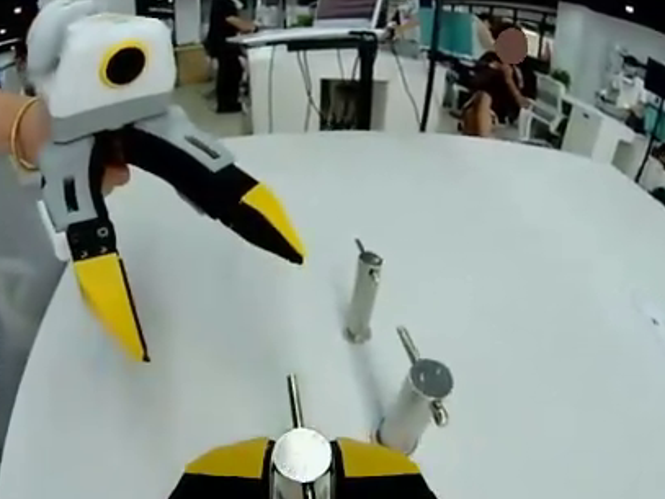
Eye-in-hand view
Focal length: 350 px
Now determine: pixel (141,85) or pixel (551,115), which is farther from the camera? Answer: pixel (551,115)
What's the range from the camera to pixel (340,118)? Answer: 2214 millimeters
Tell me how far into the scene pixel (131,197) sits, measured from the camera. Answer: 358 millimeters
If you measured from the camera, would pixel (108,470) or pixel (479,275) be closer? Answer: pixel (108,470)
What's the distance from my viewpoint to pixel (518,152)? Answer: 605 millimeters
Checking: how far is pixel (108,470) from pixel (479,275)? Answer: 306 millimeters
